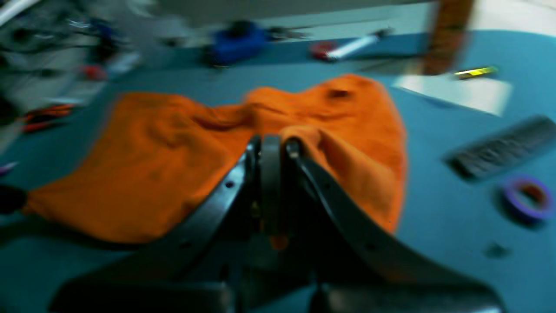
does the camera sit more than 20 cm from the spot at pixel 421,139 Answer: yes
Range to the spot at pixel 425,61, in centimetres? Answer: Looks like 40.4 cm.
Which is further into the scene, the spot at pixel 541,251 or the spot at pixel 340,63? Answer: The spot at pixel 340,63, I'd say.
Distance between the spot at pixel 273,27 and the spot at pixel 421,139 please
(Unit: centimetres) Answer: The distance is about 41.4 cm.
Which one is farther, camera-wise: the spot at pixel 344,90 or the spot at pixel 273,27? Answer: The spot at pixel 273,27 is further away.
